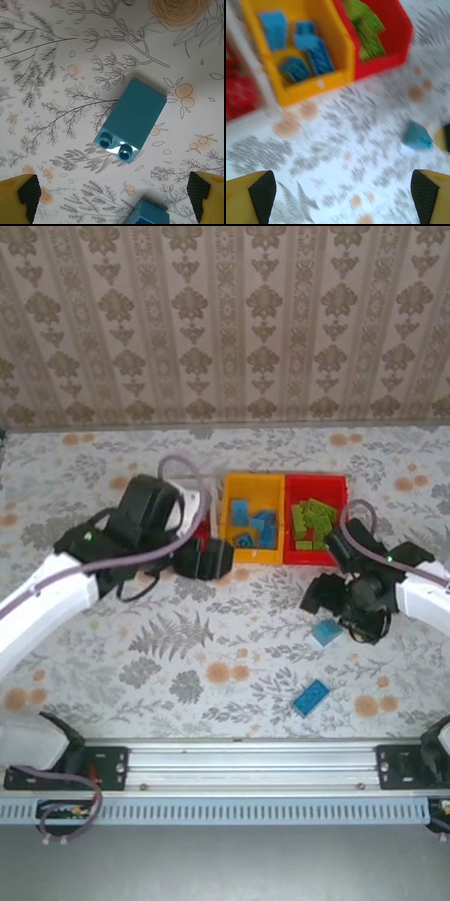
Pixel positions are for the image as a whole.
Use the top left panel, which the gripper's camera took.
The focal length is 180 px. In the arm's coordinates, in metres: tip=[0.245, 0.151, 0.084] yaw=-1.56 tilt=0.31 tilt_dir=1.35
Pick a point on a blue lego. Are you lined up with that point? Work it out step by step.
Blue lego: at (131, 120)
Going straight down, the gripper lands at: (128, 145)
Offset right in the image: about -0.001 m
Offset up in the image: about 0.014 m
Image right, in the arm's axes = (cos(yaw), sin(yaw)) = (cos(-1.56), sin(-1.56)) = (0.011, -1.000)
Image up, in the arm's axes = (-sin(yaw), cos(yaw)) = (1.000, 0.011)
Move = offset right * image right + offset up * image up = -0.001 * (0.011, -1.000) + 0.014 * (1.000, 0.011) = (0.014, 0.001) m
New position = tip + move = (0.245, 0.151) + (0.014, 0.001) = (0.259, 0.152) m
Length of the move = sqrt(0.014^2 + 0.001^2) = 0.014 m
Lined up (within 0.02 m)? 0.014 < 0.02, so yes
